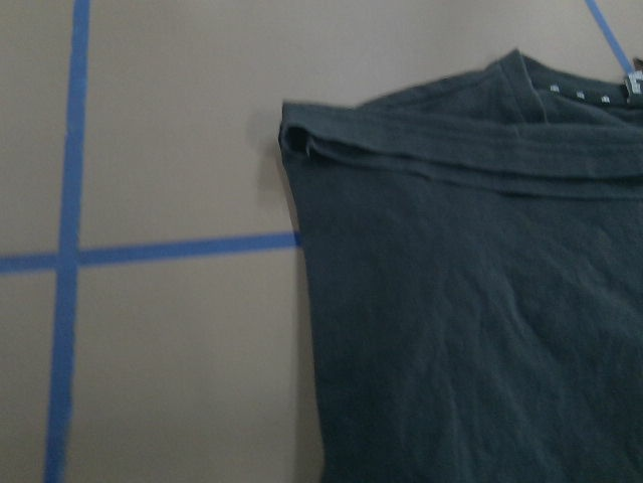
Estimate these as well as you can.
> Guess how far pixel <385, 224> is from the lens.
260 mm
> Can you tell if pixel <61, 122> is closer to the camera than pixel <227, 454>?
Nope
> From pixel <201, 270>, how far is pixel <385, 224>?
102 mm
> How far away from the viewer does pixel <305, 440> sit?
218 mm
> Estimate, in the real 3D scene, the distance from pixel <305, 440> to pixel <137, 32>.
266 mm
